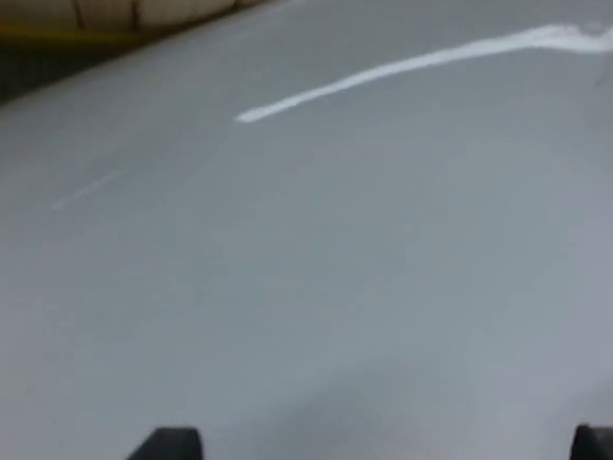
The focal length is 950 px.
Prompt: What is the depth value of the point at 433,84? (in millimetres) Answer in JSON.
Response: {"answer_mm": 197}

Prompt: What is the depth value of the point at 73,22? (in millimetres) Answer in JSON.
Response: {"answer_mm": 174}

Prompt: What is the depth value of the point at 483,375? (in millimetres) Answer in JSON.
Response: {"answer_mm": 204}

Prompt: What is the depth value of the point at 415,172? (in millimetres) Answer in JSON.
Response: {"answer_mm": 201}

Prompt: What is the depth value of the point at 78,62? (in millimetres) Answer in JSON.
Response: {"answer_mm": 193}

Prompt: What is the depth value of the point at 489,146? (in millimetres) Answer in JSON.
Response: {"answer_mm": 203}

